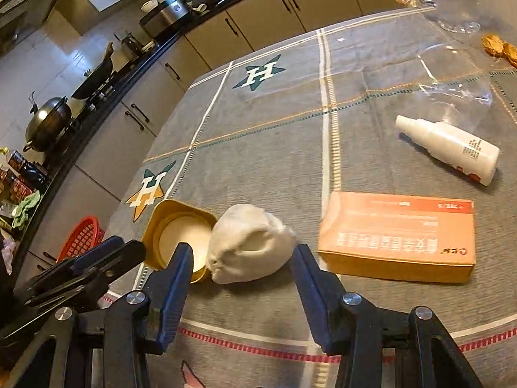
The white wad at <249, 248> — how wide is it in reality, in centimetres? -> about 5.4 centimetres
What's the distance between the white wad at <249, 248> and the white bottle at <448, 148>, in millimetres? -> about 162 millimetres
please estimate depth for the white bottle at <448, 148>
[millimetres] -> about 137 millimetres
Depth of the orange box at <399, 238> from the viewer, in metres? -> about 0.125 metres
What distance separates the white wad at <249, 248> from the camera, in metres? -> about 0.154 metres
